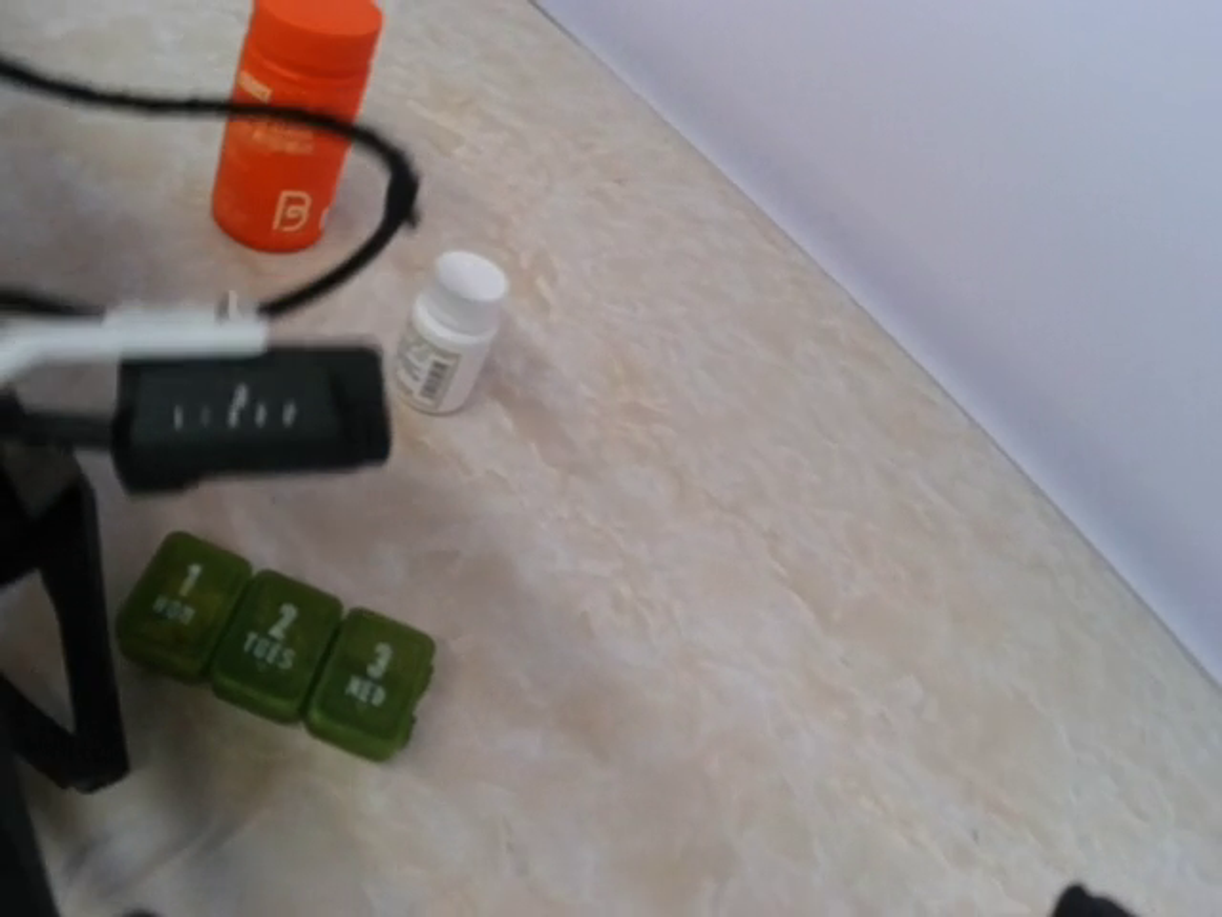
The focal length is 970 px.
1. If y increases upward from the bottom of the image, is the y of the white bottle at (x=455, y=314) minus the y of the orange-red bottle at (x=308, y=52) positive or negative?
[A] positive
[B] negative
[B]
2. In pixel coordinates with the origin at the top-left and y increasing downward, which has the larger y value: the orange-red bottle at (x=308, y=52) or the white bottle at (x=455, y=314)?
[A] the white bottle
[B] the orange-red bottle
[A]
